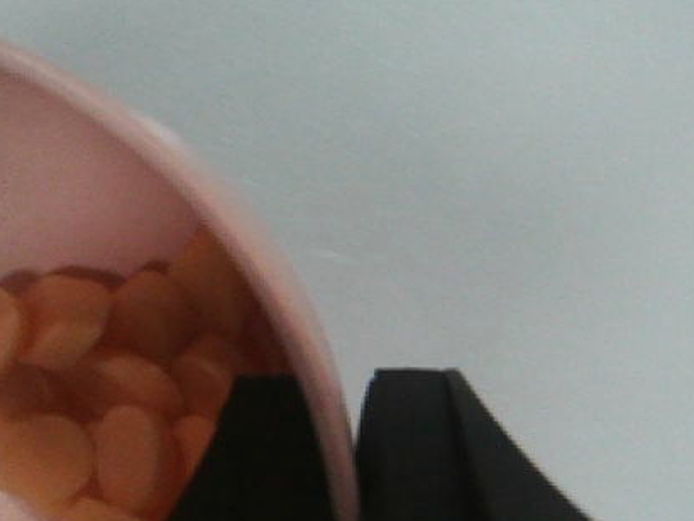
I want to know how far point (x=632, y=131) is from the camera. In centimeters, please. Just the number. 26.7
what is distance of point (x=325, y=467) to the camera
In centimeters, please. Just the number. 9.8
So how far away from us is point (x=402, y=21) in this picture (centimeters)? Just the number. 27.2
Depth of point (x=92, y=301) from the viewer (centimeters)? Just the number. 15.7
How far is point (x=344, y=21) from where the picture was taken (centimeters)? Just the number. 27.3
Tell me the distance from the camera to point (x=61, y=51). In centimeters, please. Just the number. 27.9
Could you estimate how far point (x=236, y=102) is from the camera (centimeters)? Just the number. 27.4
Please determine how far apart point (x=402, y=21) and point (x=236, y=102) are. In centimeters, please. Just the number. 6.1
